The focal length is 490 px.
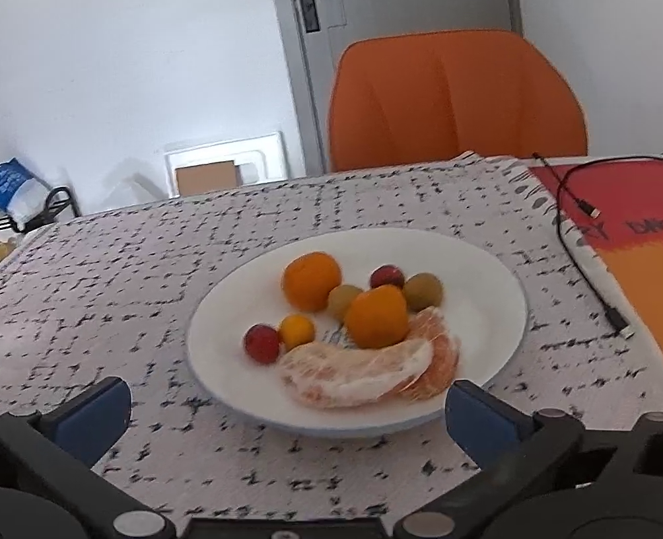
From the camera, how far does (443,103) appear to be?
842mm

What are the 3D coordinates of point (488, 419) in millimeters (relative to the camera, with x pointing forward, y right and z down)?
(106, 37, 34)

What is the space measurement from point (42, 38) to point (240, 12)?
0.828m

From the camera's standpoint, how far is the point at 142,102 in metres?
1.729

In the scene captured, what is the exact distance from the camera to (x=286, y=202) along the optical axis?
0.548 meters

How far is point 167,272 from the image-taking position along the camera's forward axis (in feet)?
1.432

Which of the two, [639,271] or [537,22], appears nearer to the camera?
[639,271]

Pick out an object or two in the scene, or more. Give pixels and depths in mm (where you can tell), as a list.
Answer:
- white plate (483, 265): 317 mm
- black cable (615, 317)
- orange chair (457, 100): 843 mm

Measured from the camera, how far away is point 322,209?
517 millimetres

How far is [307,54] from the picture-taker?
1.649 metres

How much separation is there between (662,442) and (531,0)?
1774 mm

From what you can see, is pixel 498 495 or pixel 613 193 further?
pixel 613 193

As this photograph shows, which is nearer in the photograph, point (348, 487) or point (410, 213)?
point (348, 487)

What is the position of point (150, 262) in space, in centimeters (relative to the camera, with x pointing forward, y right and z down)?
(46.9, -18.0, -0.7)

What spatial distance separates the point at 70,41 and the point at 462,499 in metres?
2.061

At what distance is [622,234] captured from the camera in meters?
0.403

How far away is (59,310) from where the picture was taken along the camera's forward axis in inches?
15.71

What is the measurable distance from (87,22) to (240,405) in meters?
1.893
